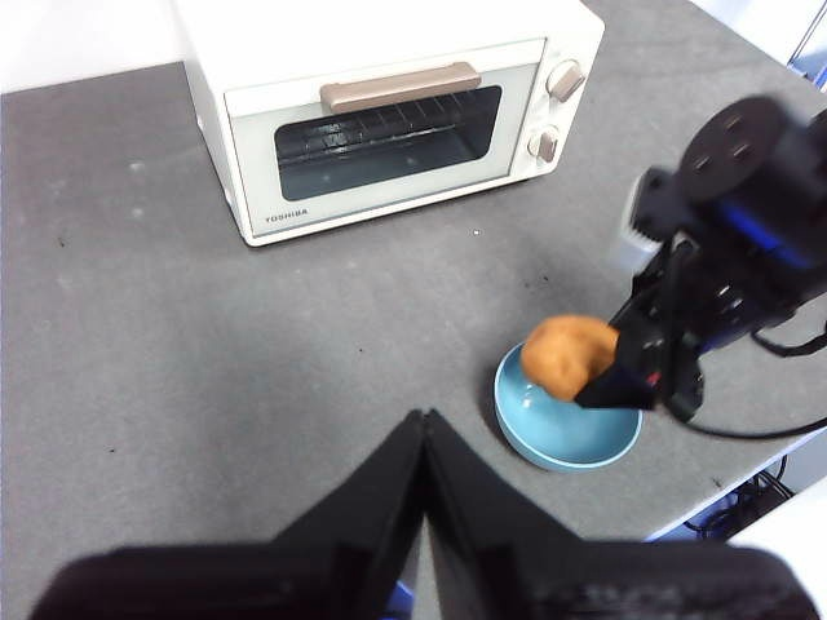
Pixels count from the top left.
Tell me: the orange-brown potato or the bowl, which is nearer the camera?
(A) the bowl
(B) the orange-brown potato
(B)

